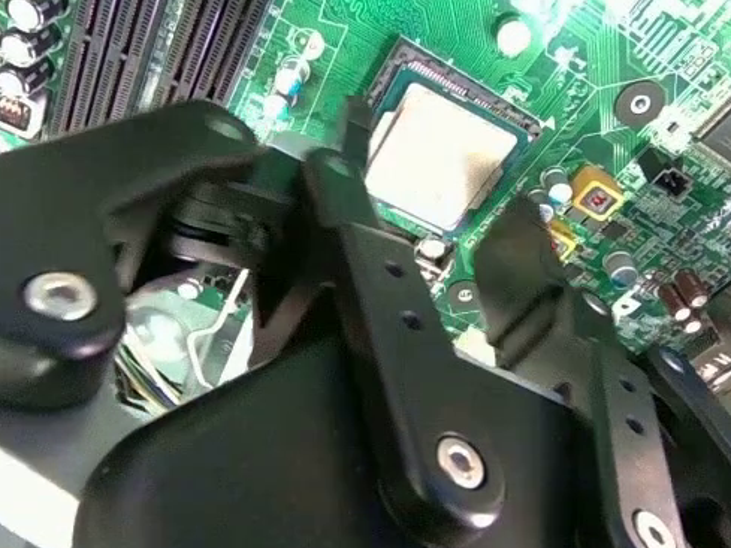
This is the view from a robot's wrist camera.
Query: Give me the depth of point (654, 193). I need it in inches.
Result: About 6.3 inches
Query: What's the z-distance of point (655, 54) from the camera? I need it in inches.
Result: About 5.4 inches
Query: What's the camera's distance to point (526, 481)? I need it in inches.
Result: About 3.0 inches
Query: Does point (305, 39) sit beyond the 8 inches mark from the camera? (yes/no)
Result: No
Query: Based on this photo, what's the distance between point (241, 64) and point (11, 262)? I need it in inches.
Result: About 3.6 inches
